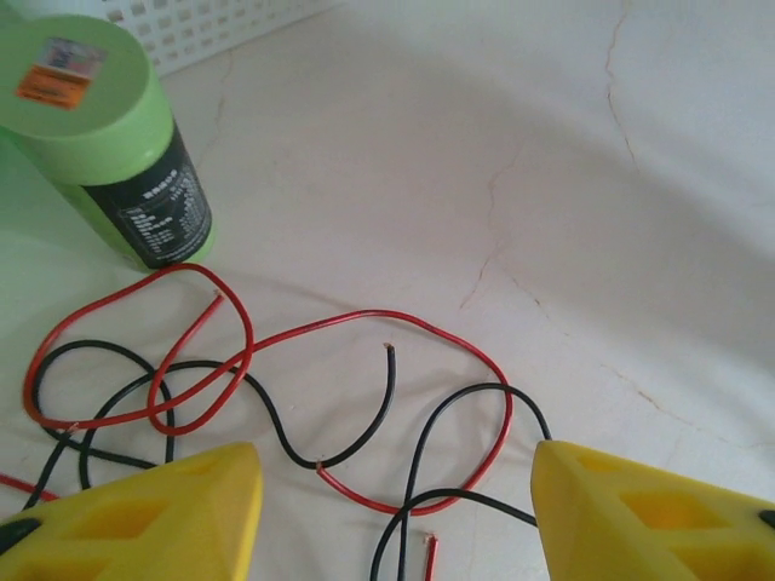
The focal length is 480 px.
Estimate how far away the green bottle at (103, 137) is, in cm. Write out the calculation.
True size ≈ 4.5 cm
Opposite edges: (35, 165), (170, 111)
Size in pixels = √((170 - 35)² + (165 - 111)²) = 145 px
Depth = focal length · true size / size in pixels = 480 · 4.5 / 145 = 14.9 cm
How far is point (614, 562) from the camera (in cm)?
6.1
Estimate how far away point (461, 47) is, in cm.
32.0
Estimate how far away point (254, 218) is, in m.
0.253
